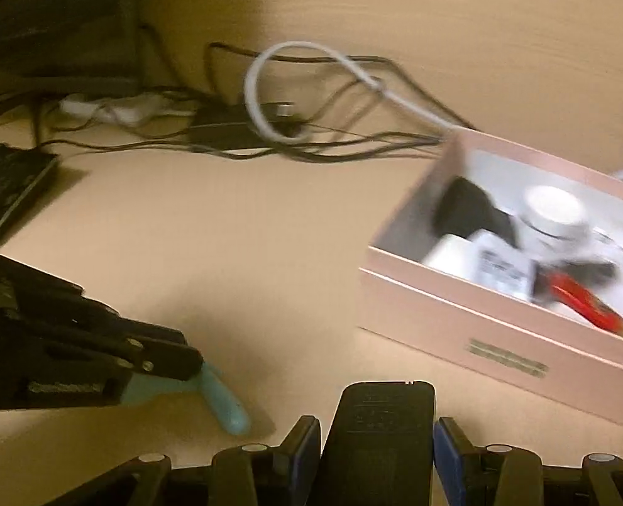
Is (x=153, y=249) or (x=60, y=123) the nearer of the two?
(x=153, y=249)

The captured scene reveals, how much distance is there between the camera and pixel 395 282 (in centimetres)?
26.5

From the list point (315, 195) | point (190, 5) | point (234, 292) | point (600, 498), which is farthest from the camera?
point (190, 5)

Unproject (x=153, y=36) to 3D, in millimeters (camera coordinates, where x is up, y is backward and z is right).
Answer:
(286, -546, -213)

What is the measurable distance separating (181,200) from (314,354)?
216mm

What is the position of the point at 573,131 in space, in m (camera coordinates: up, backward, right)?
(0.124, -0.388, 0.243)

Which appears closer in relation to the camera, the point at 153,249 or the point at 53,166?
the point at 153,249

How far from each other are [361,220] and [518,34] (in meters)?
0.226

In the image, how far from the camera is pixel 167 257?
368mm

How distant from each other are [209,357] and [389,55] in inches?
13.08

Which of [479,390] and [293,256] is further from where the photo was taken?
[293,256]

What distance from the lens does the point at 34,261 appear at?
375 mm

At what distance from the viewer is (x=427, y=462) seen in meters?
0.112

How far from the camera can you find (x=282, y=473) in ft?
0.305

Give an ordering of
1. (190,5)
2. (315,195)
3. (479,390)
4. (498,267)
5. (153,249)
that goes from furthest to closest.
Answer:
(190,5) > (315,195) > (153,249) > (498,267) > (479,390)

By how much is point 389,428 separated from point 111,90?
1.404 feet

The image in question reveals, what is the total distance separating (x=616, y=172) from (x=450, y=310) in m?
0.278

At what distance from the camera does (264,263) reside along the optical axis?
357 mm

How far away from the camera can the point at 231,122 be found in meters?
0.478

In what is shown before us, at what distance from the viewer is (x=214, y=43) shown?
0.481 metres

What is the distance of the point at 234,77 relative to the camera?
1.758 feet

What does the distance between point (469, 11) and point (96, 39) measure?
1.158 feet

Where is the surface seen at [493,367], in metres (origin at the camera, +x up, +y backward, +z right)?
(-0.068, -0.262, 0.110)
